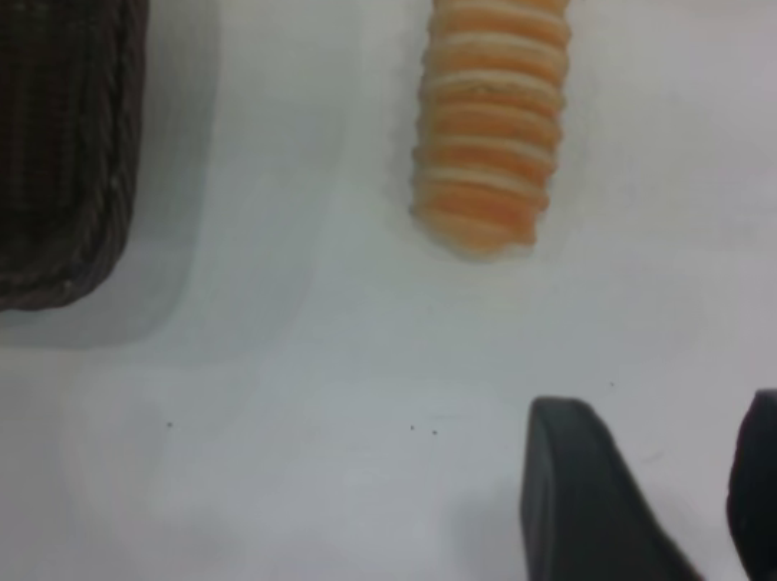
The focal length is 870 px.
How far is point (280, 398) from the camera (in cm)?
38.4
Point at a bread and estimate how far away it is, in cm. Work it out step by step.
Pixel: (496, 60)
Opposite edges: (420, 91), (563, 105)
Span in the image = √((563 - 420)² + (105 - 91)²) = 144 px
Physical span ≈ 6.2 cm
Depth = focal length · physical span / span in the image = 870 · 6.2 / 144 = 37.5 cm
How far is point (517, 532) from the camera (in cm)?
35.8
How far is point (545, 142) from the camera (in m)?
0.37
